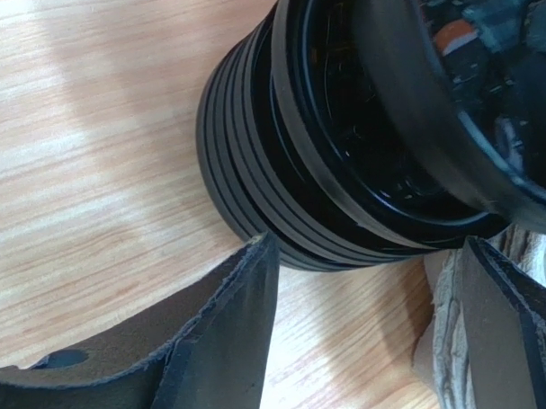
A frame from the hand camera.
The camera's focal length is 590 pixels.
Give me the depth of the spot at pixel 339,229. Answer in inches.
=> 5.8
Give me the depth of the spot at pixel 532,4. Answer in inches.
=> 6.0
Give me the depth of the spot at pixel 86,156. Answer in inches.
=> 7.8
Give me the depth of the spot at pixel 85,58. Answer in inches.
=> 7.8
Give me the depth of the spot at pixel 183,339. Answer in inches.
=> 3.5
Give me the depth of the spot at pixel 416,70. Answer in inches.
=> 4.3
